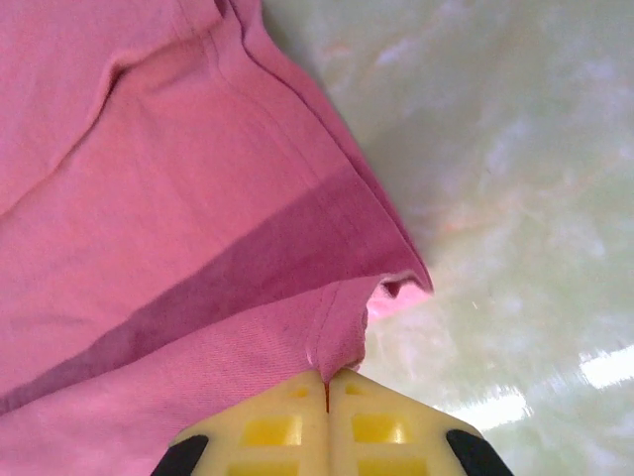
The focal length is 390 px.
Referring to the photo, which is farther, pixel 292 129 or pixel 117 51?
pixel 117 51

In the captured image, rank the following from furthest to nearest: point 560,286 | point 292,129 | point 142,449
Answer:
point 142,449
point 292,129
point 560,286

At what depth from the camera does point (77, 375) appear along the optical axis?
0.749 ft

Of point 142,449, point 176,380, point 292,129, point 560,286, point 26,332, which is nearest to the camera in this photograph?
point 560,286

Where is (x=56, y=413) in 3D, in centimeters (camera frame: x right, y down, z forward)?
(-15.4, 10.2, 22.3)

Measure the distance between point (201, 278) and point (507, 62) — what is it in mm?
158

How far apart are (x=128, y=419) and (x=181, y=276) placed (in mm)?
87

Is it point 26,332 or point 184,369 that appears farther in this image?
point 26,332

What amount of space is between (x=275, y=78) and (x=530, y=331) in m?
0.14

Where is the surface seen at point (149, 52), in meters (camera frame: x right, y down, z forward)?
(-0.079, -0.087, 0.177)

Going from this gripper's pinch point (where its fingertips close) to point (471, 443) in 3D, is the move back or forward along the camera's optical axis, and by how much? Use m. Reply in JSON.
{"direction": "back", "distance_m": 0.033}

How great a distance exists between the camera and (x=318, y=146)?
160 millimetres

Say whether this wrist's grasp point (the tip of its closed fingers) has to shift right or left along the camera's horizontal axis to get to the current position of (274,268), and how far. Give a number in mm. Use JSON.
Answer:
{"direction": "left", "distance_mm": 22}

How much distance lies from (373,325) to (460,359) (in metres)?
0.04

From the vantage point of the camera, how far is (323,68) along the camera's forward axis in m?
0.16

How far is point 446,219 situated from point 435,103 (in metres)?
0.04

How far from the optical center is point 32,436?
23.4cm

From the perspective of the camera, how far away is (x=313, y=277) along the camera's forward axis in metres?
0.17

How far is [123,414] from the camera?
20.5 centimetres

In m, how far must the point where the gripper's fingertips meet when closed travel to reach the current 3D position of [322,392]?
0.01

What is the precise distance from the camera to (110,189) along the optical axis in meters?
0.20

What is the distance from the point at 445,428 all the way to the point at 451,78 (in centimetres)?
12.2

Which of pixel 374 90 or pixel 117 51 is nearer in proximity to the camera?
pixel 374 90

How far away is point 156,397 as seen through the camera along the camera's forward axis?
0.19 metres

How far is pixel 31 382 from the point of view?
0.24 m

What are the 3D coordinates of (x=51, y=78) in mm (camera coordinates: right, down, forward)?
(-144, -85, 204)

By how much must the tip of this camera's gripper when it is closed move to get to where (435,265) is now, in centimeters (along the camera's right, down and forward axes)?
(4.4, -2.6, 5.9)
